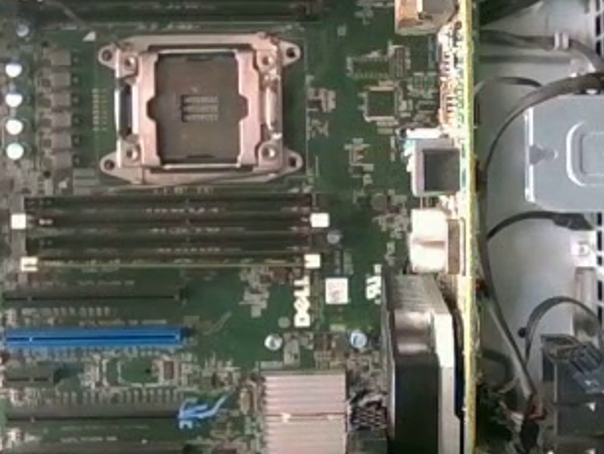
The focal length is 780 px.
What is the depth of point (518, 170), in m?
0.412
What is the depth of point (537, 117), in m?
0.324
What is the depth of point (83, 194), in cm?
39.4
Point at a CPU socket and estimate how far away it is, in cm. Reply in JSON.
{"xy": [200, 109], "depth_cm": 39.5}
